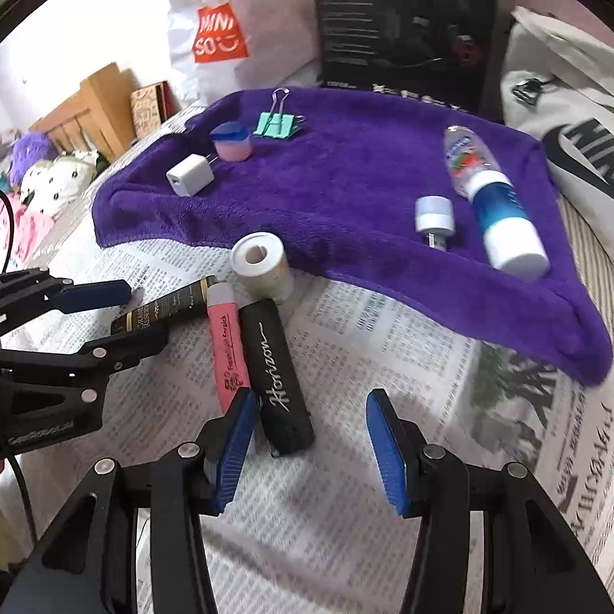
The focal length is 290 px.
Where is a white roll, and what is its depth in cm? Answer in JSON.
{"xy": [258, 259], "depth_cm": 14.9}
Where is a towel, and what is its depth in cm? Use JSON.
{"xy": [340, 188], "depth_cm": 19.5}
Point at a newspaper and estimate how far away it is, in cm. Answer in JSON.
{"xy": [308, 536], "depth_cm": 10.4}
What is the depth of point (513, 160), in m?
0.188
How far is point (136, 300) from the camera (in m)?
0.177
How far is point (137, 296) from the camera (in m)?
0.178
